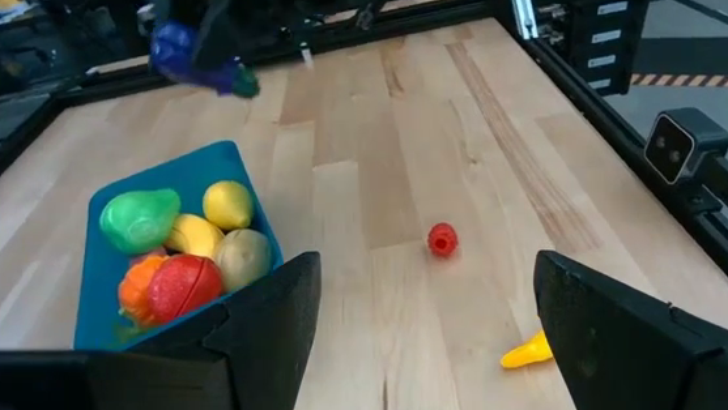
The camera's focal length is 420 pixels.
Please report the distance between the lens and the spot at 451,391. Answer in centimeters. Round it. About 24 cm from the camera.
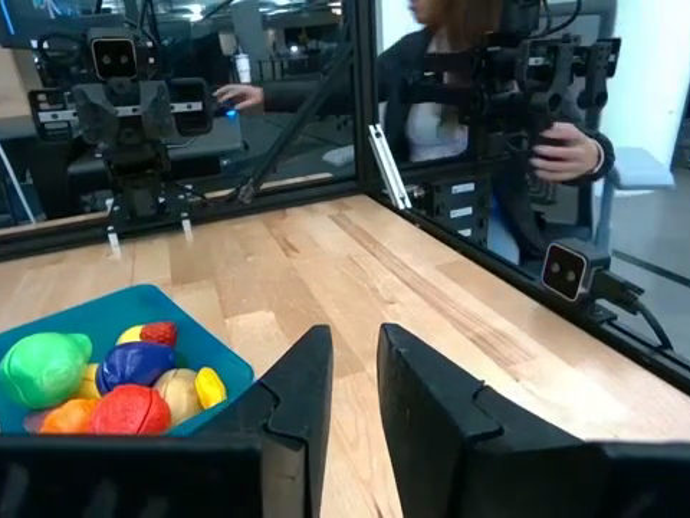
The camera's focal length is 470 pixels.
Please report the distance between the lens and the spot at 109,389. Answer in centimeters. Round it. About 28 cm from the camera.
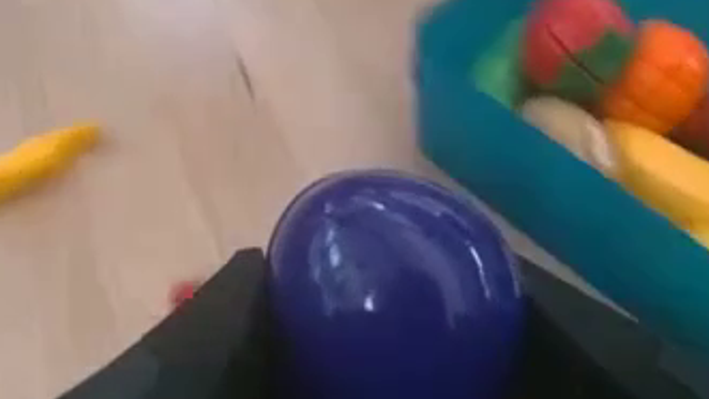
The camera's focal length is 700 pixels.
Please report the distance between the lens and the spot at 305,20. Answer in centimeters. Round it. About 37 cm from the camera.
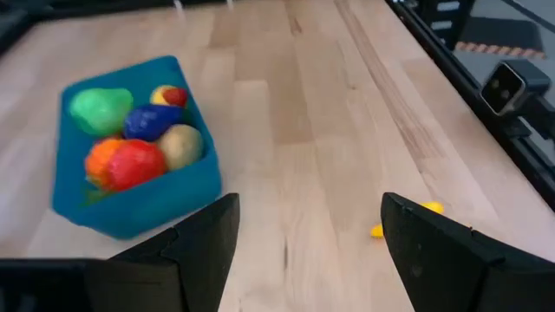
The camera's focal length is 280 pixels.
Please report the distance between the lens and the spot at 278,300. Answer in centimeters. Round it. About 20 cm from the camera.
